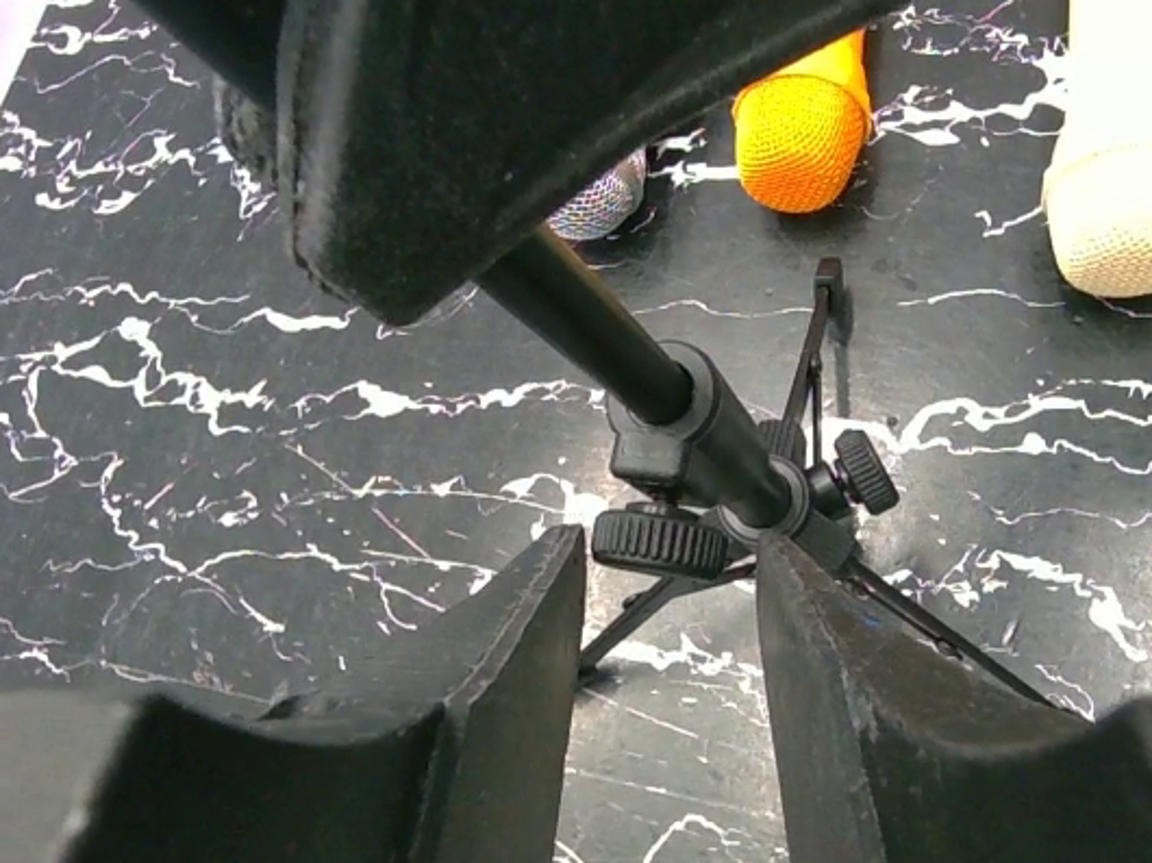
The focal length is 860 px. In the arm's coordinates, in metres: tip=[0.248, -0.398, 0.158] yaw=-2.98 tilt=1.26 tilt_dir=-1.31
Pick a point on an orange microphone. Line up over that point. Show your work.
Orange microphone: at (800, 131)
Going straight down, the gripper lands at: (668, 550)
Error right in the image ≈ 0.016 m
Error up in the image ≈ 0.169 m
Image right, in the arm's axes = (cos(yaw), sin(yaw)) = (cos(-2.98), sin(-2.98)) = (-0.987, -0.161)
Image up, in the arm's axes = (-sin(yaw), cos(yaw)) = (0.161, -0.987)
Move = error right × image right + error up × image up = 0.016 × (-0.987, -0.161) + 0.169 × (0.161, -0.987) = (0.011, -0.169) m
Goal = tip + move = (0.248, -0.398) + (0.011, -0.169) = (0.259, -0.567) m
Length of the move = √(0.011² + (-0.169)²) = 0.169 m
Already lined up (within 0.02 m)? 0.169 ≥ 0.02, so no
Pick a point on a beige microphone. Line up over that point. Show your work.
Beige microphone: at (1131, 122)
Going straight down, the gripper lands at: (668, 550)
Error right in the image ≈ 0.116 m
Error up in the image ≈ 0.146 m
Image right, in the arm's axes = (cos(yaw), sin(yaw)) = (cos(-2.98), sin(-2.98)) = (-0.987, -0.161)
Image up, in the arm's axes = (-sin(yaw), cos(yaw)) = (0.161, -0.987)
Move = error right × image right + error up × image up = 0.116 × (-0.987, -0.161) + 0.146 × (0.161, -0.987) = (-0.091, -0.163) m
Goal = tip + move = (0.248, -0.398) + (-0.091, -0.163) = (0.157, -0.561) m
Length of the move = √((-0.091)² + (-0.163)²) = 0.187 m
Already lined up (within 0.02 m)? 0.187 ≥ 0.02, so no
